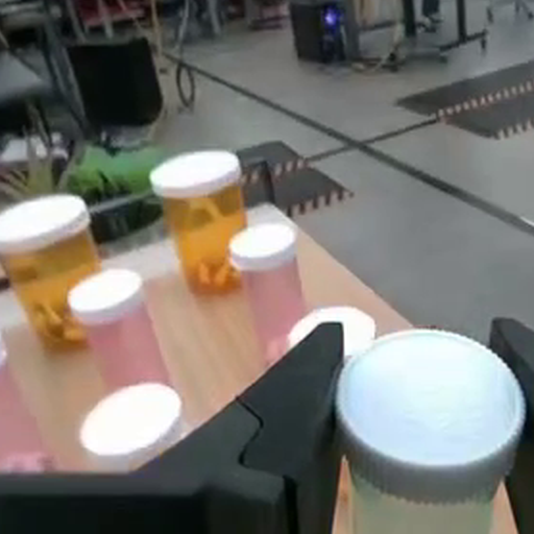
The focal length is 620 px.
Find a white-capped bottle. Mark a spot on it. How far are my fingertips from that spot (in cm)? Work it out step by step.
Where the fingertips would meet: pixel (413, 349), depth ≈ 10.9 cm
White-capped bottle: pixel (431, 412), depth ≈ 8.2 cm
Forward = object depth - fingertip depth = 8.2 - 10.9 = -2.7 cm
Right of the fingertips ≈ 0.0 cm
Down from the fingertips ≈ 0.4 cm
Total distance = √(forward² + right² + down²) = √((-2.7)² + 0.0² + 0.4²) = 2.7 cm
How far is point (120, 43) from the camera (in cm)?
348.7
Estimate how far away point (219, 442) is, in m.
0.065
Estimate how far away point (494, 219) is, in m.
2.359
